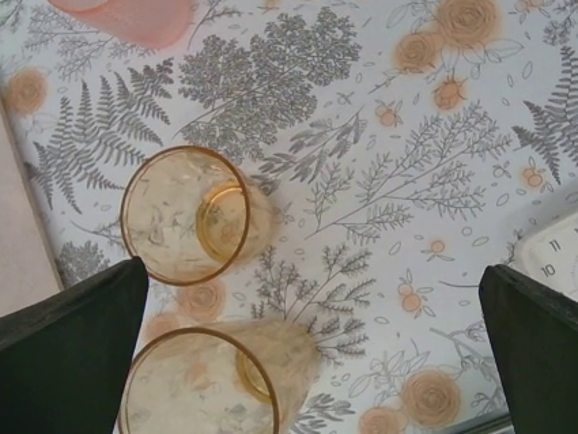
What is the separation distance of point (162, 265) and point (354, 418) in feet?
0.557

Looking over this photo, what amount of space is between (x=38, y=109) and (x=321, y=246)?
0.888 feet

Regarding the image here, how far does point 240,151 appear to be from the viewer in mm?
409

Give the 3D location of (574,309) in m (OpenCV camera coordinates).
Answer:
(0.057, 0.019, 0.104)

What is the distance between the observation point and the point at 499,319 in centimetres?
13.2

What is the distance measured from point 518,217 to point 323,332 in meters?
0.157

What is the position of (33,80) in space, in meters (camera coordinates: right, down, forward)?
(-0.217, -0.116, 0.463)

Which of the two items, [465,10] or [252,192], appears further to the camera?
[465,10]

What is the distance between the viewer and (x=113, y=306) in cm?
12.9

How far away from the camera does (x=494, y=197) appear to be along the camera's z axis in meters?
0.357

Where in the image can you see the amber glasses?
(187, 215)

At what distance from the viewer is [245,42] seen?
1.357 ft

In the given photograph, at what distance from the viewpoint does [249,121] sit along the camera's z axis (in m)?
0.408

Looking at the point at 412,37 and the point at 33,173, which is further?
the point at 33,173

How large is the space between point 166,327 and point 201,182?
115 mm

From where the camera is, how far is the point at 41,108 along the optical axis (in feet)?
1.508

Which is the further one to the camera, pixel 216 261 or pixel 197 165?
pixel 216 261

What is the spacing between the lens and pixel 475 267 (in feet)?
1.174
